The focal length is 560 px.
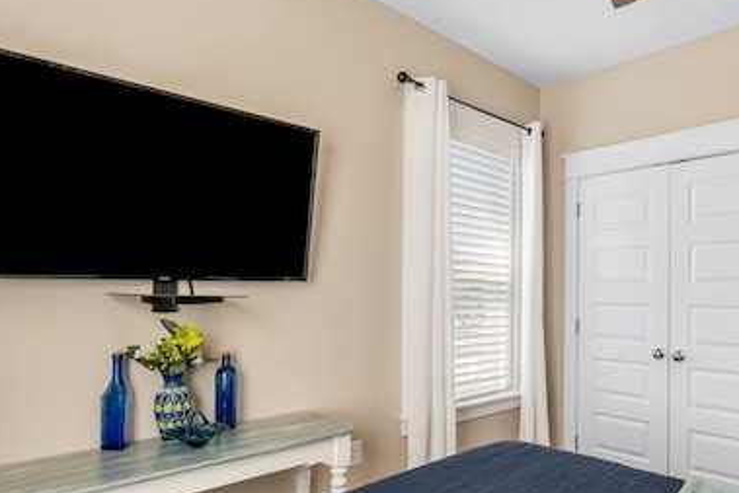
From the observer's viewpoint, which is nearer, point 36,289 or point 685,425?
point 36,289

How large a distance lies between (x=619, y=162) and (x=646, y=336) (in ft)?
3.54

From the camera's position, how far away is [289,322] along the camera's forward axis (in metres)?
2.51

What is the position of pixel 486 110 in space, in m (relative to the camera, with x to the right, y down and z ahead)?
(0.73, -0.82, 3.40)

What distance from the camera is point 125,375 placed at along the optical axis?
210 centimetres

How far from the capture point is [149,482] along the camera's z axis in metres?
1.79

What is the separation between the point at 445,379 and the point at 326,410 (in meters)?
0.65

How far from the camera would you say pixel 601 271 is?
3.33 metres

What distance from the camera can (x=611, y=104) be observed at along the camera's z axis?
3.38 meters

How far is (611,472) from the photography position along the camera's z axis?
1.62 meters

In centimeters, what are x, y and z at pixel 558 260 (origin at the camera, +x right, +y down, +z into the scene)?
(128, 9, 360)

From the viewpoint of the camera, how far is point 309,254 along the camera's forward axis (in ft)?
8.38

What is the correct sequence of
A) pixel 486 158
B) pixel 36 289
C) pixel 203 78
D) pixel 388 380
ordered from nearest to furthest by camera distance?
pixel 36 289
pixel 203 78
pixel 388 380
pixel 486 158

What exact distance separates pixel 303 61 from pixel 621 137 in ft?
6.41

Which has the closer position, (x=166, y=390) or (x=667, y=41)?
(x=166, y=390)

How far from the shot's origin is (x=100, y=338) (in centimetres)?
208

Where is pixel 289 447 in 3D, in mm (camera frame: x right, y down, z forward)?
(-282, 742, 2075)

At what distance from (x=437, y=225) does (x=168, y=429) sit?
5.09 ft

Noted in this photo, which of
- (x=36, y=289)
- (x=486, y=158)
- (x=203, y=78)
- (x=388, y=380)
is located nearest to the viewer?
(x=36, y=289)

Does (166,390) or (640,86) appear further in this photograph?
(640,86)

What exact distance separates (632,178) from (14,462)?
3.19 metres

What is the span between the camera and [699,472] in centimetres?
276

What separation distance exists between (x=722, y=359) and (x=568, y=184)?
145 cm
